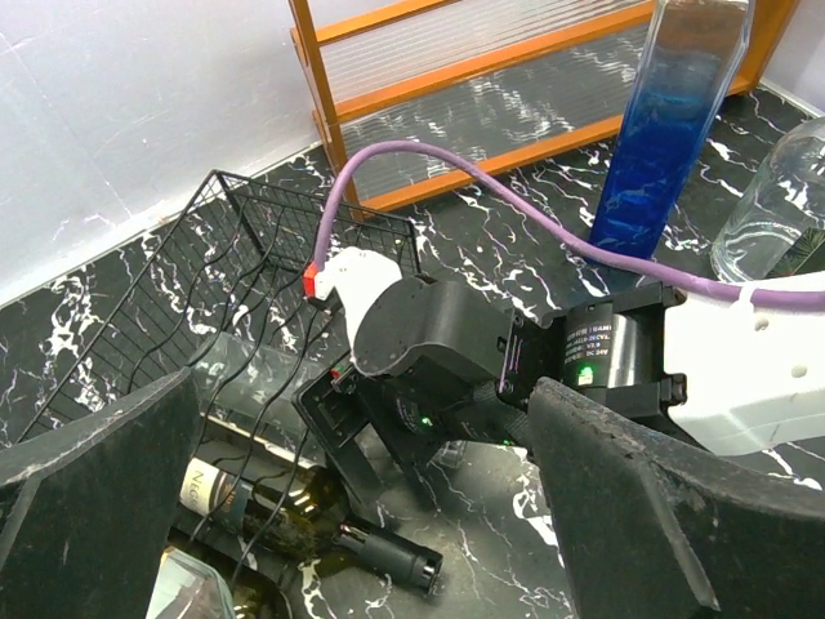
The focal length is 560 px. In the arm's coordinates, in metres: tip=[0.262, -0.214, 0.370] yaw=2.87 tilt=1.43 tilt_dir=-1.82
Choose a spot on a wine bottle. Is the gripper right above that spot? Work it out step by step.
Wine bottle: pixel (316, 529)
Spot straight below the gripper: (420, 552)
Offset right in the picture ≈ -0.075 m
Offset up in the picture ≈ 0.016 m
Picture right, in the arm's axes = (cos(yaw), sin(yaw)) = (cos(2.87), sin(2.87)) = (-0.963, 0.268)
Picture up, in the arm's axes = (-sin(yaw), cos(yaw)) = (-0.268, -0.963)
Move = offset right * picture right + offset up * picture up = -0.075 * (-0.963, 0.268) + 0.016 * (-0.268, -0.963) = (0.068, -0.036) m
New position = tip + move = (0.262, -0.214) + (0.068, -0.036) = (0.330, -0.250) m
Length of the move = sqrt(0.068^2 + (-0.036)^2) = 0.077 m
Lined up (within 0.02 m)? 0.077 >= 0.02, so no
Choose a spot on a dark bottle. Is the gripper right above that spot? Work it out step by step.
Dark bottle: pixel (252, 592)
Spot straight below the gripper: (420, 552)
Offset right in the picture ≈ -0.124 m
Offset up in the picture ≈ -0.024 m
Picture right, in the arm's axes = (cos(yaw), sin(yaw)) = (cos(2.87), sin(2.87)) = (-0.963, 0.268)
Picture up, in the arm's axes = (-sin(yaw), cos(yaw)) = (-0.268, -0.963)
Move = offset right * picture right + offset up * picture up = -0.124 * (-0.963, 0.268) + (-0.024) * (-0.268, -0.963) = (0.126, -0.010) m
New position = tip + move = (0.262, -0.214) + (0.126, -0.010) = (0.388, -0.224) m
Length of the move = sqrt(0.126^2 + (-0.010)^2) = 0.126 m
Lined up (within 0.02 m)? 0.126 >= 0.02, so no
